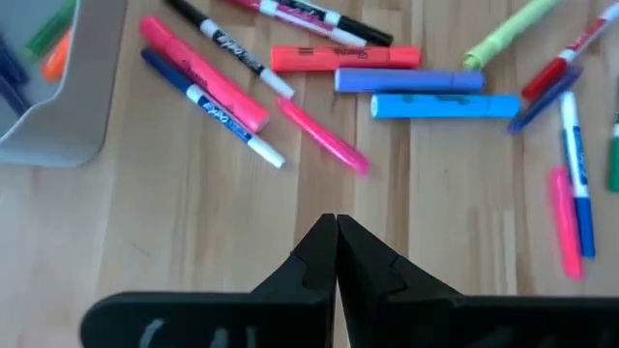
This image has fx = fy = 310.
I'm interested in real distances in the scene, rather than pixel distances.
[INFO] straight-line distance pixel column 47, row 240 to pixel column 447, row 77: 12.5 in.
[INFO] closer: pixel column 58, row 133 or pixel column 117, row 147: Pixel column 58, row 133.
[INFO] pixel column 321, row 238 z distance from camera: 3.3 in.
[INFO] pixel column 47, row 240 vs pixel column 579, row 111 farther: Pixel column 579, row 111.
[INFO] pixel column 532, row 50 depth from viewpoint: 10.8 in.
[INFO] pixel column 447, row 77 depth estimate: 9.7 in.
